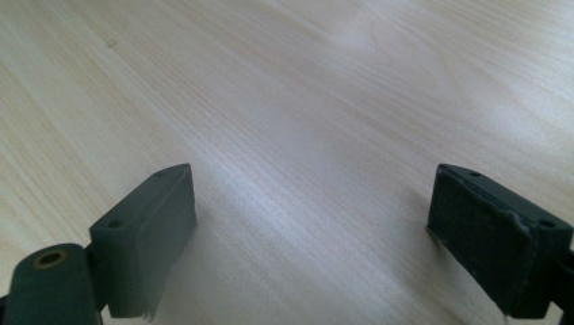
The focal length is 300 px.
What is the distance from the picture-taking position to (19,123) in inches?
4.85

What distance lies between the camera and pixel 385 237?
101 mm

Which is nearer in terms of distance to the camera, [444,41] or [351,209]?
[351,209]

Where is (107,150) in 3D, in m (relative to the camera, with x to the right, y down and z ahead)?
(-0.071, -0.004, 0.117)

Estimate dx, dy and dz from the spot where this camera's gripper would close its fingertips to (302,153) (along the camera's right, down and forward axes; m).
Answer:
(-0.002, -0.010, 0.004)

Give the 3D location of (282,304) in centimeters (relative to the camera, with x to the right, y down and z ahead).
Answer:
(-0.1, 4.4, 9.1)

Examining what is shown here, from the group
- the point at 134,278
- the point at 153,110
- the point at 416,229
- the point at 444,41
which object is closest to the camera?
the point at 134,278

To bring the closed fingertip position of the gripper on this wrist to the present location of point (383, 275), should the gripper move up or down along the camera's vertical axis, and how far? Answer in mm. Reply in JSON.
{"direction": "down", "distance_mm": 30}

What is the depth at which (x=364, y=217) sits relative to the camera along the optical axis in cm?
10.4

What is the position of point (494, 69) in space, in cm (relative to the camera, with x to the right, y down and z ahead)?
(9.8, -4.4, 13.8)

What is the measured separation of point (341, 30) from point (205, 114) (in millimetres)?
83

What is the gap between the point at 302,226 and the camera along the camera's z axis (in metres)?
0.103

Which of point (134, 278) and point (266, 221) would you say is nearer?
point (134, 278)

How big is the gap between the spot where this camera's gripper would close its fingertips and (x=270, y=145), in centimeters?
2.1

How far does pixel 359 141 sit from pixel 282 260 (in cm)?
5.6

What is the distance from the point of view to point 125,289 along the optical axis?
6.2 cm

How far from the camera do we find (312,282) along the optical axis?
94 mm

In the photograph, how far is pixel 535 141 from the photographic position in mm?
119

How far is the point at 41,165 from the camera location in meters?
0.113

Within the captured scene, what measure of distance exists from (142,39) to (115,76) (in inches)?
1.03

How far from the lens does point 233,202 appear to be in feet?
0.350

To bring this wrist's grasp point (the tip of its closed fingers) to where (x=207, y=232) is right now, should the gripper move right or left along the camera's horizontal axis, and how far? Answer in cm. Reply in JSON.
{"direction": "left", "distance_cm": 3.6}

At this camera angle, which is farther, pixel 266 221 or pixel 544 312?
pixel 266 221

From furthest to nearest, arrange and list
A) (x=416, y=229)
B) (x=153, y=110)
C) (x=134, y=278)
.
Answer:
(x=153, y=110)
(x=416, y=229)
(x=134, y=278)

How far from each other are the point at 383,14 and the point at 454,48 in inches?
1.59

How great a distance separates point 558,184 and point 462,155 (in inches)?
1.37

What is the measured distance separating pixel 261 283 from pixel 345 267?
0.091 ft
